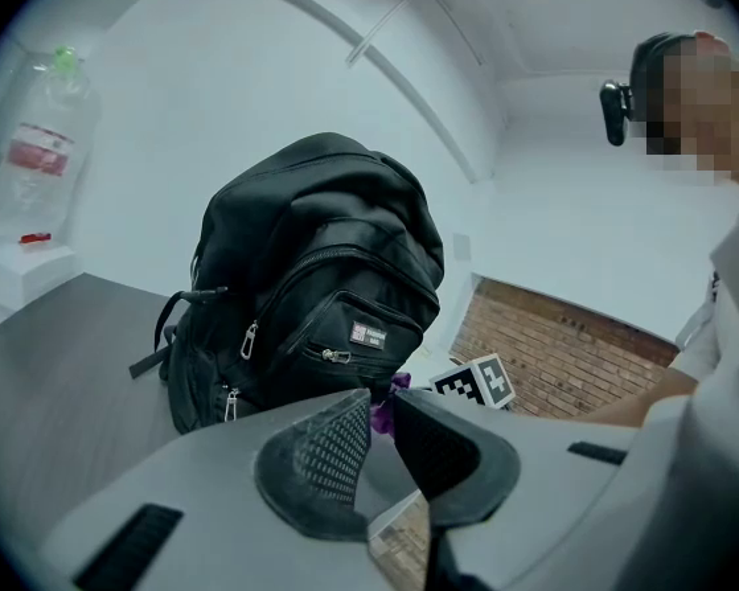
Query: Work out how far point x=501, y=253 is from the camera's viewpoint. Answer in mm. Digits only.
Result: 1322
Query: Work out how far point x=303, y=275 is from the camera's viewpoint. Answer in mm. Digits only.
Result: 152
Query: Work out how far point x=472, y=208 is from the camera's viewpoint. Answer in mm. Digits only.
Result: 1461
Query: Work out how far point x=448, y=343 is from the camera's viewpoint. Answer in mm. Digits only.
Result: 1595
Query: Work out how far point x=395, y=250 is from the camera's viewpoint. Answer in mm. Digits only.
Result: 234
